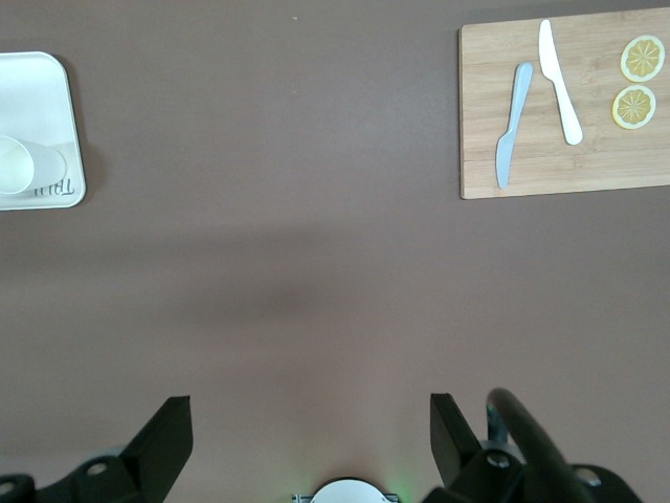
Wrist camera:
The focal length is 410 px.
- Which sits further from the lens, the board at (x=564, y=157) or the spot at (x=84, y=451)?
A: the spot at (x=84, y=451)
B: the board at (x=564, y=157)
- A: the spot at (x=84, y=451)
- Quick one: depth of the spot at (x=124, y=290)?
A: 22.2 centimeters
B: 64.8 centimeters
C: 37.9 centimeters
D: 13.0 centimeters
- B: 64.8 centimeters
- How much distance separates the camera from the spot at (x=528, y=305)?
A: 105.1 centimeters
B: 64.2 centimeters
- B: 64.2 centimeters
